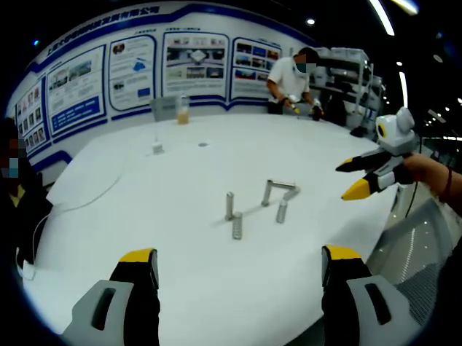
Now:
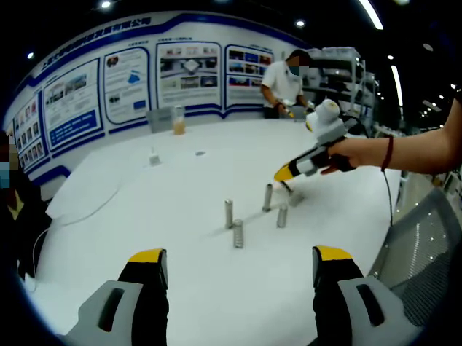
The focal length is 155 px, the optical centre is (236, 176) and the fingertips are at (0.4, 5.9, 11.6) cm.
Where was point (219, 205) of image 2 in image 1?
[220, 197]
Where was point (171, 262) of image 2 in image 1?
[169, 252]
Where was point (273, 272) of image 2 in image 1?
[270, 265]
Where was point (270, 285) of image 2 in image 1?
[266, 277]
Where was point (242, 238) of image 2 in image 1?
[240, 230]
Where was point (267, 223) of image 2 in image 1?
[266, 218]
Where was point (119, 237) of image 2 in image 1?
[119, 225]
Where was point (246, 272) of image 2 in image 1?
[244, 263]
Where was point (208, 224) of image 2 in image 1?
[208, 215]
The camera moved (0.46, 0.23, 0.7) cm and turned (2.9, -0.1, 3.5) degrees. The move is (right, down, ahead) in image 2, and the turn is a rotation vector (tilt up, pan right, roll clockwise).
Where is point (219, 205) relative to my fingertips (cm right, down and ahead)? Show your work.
Match in image 1: (220, 197)
Lens distortion: small
Corrected for the turn = (220, 197) rotated by (-2.9, 0.1, -3.5) degrees = (222, 206)
Parallax in x = 222 - 219 = 3 px, too small to triangulate
Depth ≈ 31.6 cm
Right of the camera = (x - centre x) * depth / focal length = (219 - 236) * 31.6 / 155 = -3.5 cm
Down from the camera = (y - centre y) * depth / focal length = (205 - 176) * 31.6 / 155 = 5.9 cm
From the fingertips = (right, down, depth) - fingertips = (-3.5, 5.9, 31.6) - (0.4, 5.9, 11.6) = (-3.9, 0.0, 20.0) cm
Is that point where the fingertips would close? no
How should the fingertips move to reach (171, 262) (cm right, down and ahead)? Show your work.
Match in image 1: (169, 252)
Lens distortion: too large to triangulate
Depth ≈ 19.2 cm
Right of the camera ≈ -9.8 cm
Down from the camera ≈ 12.9 cm
From the fingertips = (right, down, depth) - fingertips = (-9.8, 12.9, 19.2) - (0.4, 5.9, 11.6) = (-10.2, 7.0, 7.6) cm
Is that point where the fingertips would close? no
